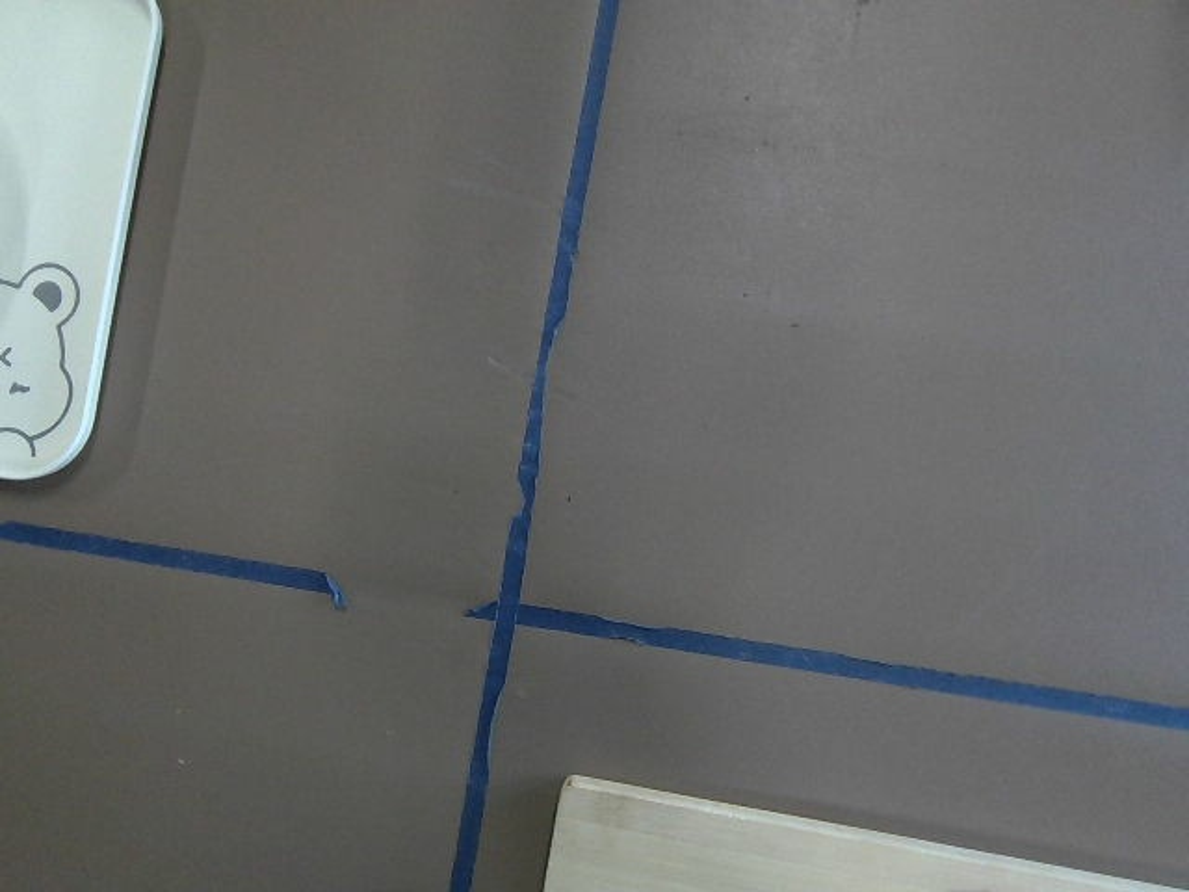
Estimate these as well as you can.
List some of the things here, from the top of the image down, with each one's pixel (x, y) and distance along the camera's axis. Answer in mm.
1. white tray: [77, 77]; 451 mm
2. blue tape: [277, 575]; 419 mm
3. blue tape: [504, 616]; 410 mm
4. blue tape: [725, 647]; 402 mm
5. light wooden board: [608, 837]; 382 mm

